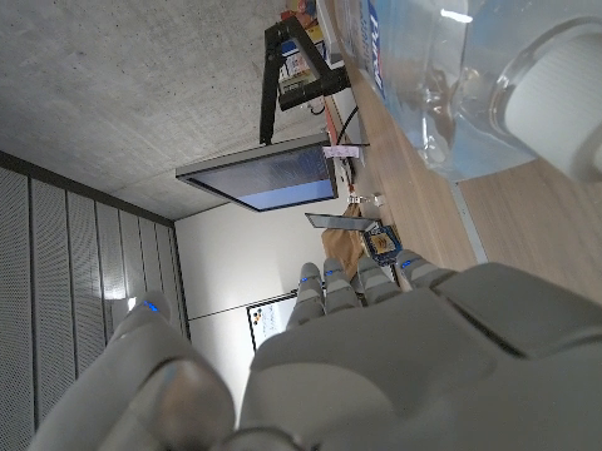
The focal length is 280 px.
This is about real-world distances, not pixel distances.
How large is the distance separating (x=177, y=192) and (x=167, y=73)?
1.127m

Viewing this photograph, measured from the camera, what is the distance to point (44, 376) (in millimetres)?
1183

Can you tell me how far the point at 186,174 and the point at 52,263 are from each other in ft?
4.276

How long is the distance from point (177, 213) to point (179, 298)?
0.723m

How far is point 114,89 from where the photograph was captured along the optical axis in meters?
1.144

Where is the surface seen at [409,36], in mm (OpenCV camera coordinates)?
(47, -76, 131)

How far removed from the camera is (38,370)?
1.163 meters

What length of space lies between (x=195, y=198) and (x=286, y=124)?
1092 millimetres

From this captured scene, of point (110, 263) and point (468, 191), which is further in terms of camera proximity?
point (110, 263)

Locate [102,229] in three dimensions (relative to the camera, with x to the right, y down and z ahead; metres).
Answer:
(-1.323, 0.028, 1.737)

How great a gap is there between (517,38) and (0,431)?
68.70 inches

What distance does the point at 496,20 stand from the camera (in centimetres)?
10.2

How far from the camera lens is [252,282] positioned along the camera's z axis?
2.378 m

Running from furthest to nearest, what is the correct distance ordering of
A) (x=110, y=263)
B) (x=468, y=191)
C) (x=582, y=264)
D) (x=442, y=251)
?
1. (x=110, y=263)
2. (x=442, y=251)
3. (x=468, y=191)
4. (x=582, y=264)

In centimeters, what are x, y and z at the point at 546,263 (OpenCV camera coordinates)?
(14.9, 2.2, 18.3)

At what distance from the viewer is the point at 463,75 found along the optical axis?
0.371 ft

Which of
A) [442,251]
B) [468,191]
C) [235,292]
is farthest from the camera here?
[235,292]

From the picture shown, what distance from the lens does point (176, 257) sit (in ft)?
8.142

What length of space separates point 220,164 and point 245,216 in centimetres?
192.5

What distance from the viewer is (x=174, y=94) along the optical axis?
127.2cm

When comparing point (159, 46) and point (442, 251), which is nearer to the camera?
point (442, 251)

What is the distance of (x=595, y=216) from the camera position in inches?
5.71

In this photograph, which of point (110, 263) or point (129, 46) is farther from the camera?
point (110, 263)
